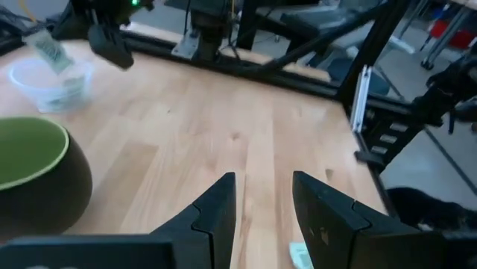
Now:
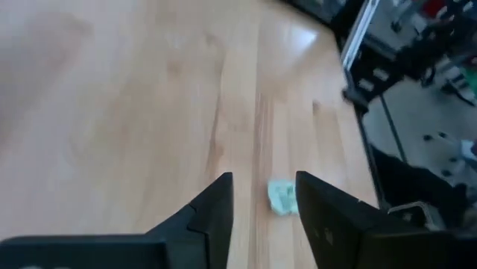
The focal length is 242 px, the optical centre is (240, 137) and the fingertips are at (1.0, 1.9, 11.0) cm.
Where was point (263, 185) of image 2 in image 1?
[285, 247]
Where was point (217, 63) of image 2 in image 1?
[242, 152]
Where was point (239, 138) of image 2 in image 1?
[264, 211]
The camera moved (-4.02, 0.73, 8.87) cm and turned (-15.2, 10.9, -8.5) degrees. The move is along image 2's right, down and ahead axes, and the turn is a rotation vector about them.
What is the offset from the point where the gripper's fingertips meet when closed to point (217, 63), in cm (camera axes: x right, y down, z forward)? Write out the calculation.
In image 1: (242, 152)
Lens distortion: small, but the parallax is too slight for a reliable depth
Estimated depth: about 30.2 cm
Right of the camera = (x - centre x) * depth / focal length = (217 - 240) * 30.2 / 242 = -2.9 cm
Down from the camera = (y - centre y) * depth / focal length = (63 - 137) * 30.2 / 242 = -9.2 cm
Offset = (right, down, depth) - fingertips = (-2.9, -9.2, 30.2) - (1.0, 1.9, 11.0) = (-3.9, -11.1, 19.2) cm
Between the fingers? no
